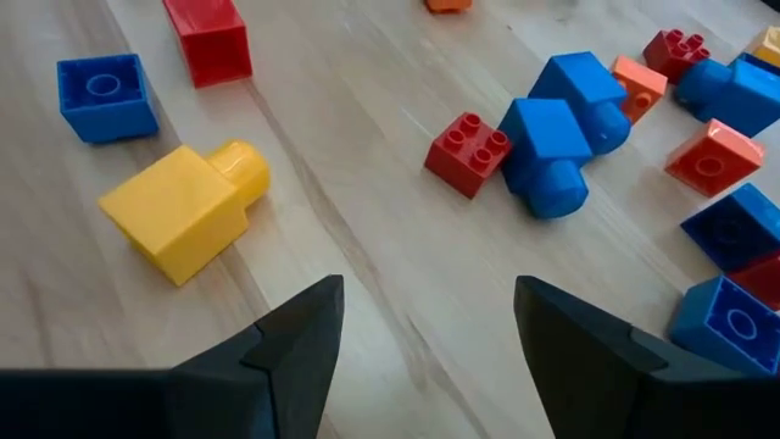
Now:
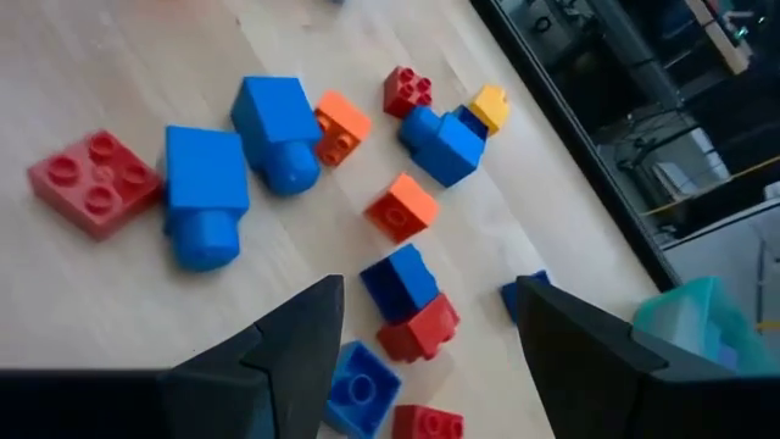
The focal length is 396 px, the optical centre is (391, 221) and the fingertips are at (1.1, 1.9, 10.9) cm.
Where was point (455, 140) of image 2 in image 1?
[758, 83]
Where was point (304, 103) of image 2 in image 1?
[603, 69]
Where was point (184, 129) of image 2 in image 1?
[526, 99]
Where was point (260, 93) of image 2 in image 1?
[567, 66]
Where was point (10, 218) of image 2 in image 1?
[417, 187]
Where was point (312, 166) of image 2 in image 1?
[624, 122]
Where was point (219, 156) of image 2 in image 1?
[557, 116]
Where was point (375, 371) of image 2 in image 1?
[750, 308]
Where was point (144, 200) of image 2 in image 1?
[502, 160]
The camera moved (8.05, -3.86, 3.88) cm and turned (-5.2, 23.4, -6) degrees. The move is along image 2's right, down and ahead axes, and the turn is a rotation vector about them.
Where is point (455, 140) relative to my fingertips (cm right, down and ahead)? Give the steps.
In image 1: (758, 83)
Lens distortion: small
Without the rotation = (758, 83) rotated by (5.2, -23.4, 6) degrees = (547, 103)
Shift in x = 547 - 455 = 92 px
Pixels from centre = 547 - 391 = 156 px
Depth = (focal length * move right - pixels from centre * move ahead) / shift = (396 * 8.05 - 156 * 3.88) / 92 = (3187.8 - 605.28) / 92 = 2582.52 / 92 = 28.1 cm
Right of the camera = (x - centre x) * depth / focal length = (455 - 391) * 28.1 / 396 = 4.5 cm
Down from the camera = (y - centre y) * depth / focal length = (140 - 221) * 28.1 / 396 = -5.7 cm
Offset = (right, down, depth) - fingertips = (4.5, -5.7, 28.1) - (1.1, 1.9, 10.9) = (3.4, -7.6, 17.2) cm
Is that point where the fingertips would close? no
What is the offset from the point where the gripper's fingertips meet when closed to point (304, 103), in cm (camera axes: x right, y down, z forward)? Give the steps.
In image 1: (603, 69)
Lens distortion: small
Without the rotation = (603, 69) rotated by (5.2, -23.4, 6) degrees = (442, 61)
Shift in x = 442 - 304 = 138 px
Pixels from centre = 442 - 391 = 51 px
Depth = (focal length * move right - pixels from centre * move ahead) / shift = (396 * 8.05 - 51 * 3.88) / 138 = (3187.8 - 197.88) / 138 = 2989.92 / 138 = 21.7 cm
Right of the camera = (x - centre x) * depth / focal length = (304 - 391) * 21.7 / 396 = -4.8 cm
Down from the camera = (y - centre y) * depth / focal length = (103 - 221) * 21.7 / 396 = -6.5 cm
Offset = (right, down, depth) - fingertips = (-4.8, -6.5, 21.7) - (1.1, 1.9, 10.9) = (-5.9, -8.4, 10.8) cm
Is that point where the fingertips would close? no
